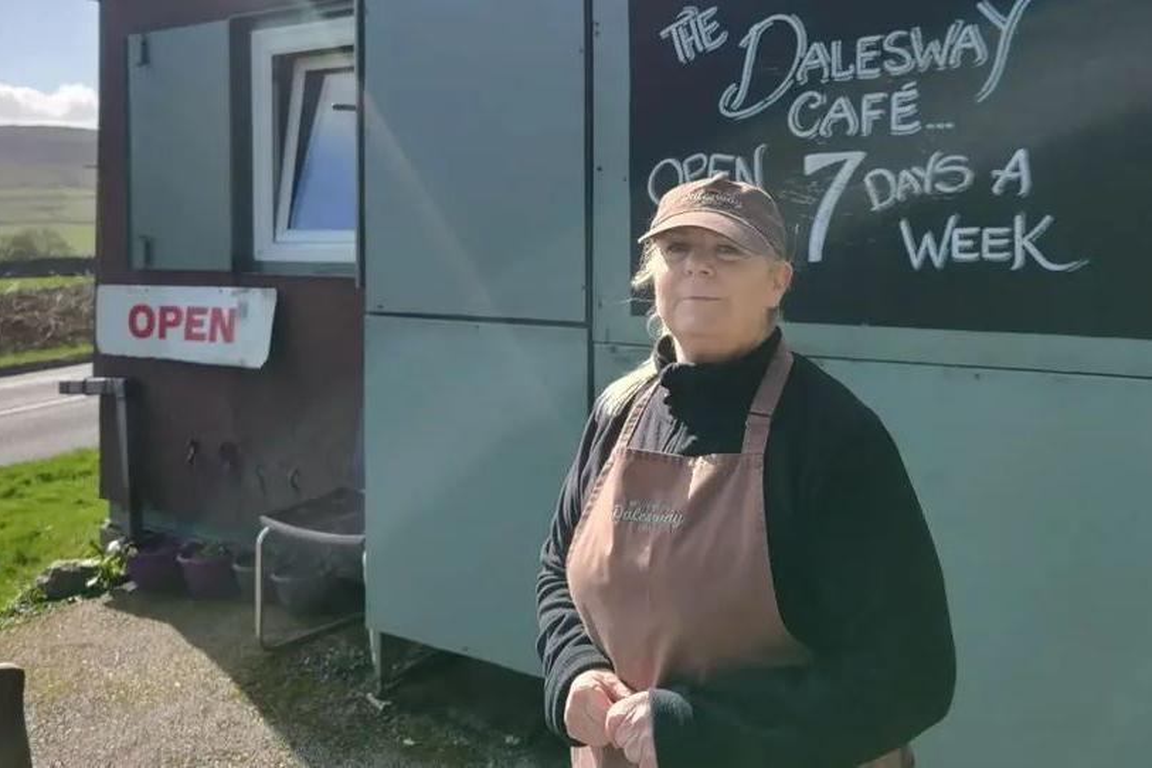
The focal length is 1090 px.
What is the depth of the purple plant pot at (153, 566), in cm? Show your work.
Opposite edges: (126, 567), (179, 567)
True size ≈ 26.7 cm
Apparent size = 179 - 126 = 53 px
Depth = focal length × true size / apparent size = 1090 × 26.7 / 53 = 549.1 cm
